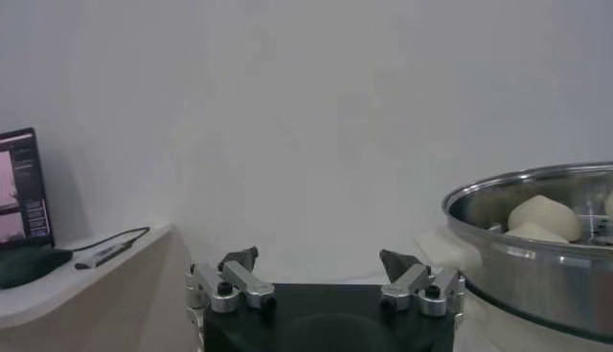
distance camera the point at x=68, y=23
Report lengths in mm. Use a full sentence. Looking through the camera, the point at x=68, y=23 is about 662 mm away.
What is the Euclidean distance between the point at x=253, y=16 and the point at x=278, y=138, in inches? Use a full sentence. The distance from the point at x=253, y=16 to the point at x=278, y=138 is 9.8 in.
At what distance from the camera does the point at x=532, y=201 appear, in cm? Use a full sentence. Relative to the camera, the point at x=532, y=201 sits at a depth of 40.4 cm.
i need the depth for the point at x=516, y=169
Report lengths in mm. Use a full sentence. In this image, the depth of the point at x=516, y=169 is roughly 647 mm.
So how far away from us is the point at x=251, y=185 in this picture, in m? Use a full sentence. The distance from the camera to the point at x=251, y=185 is 0.683 m.
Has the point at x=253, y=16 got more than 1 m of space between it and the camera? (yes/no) No
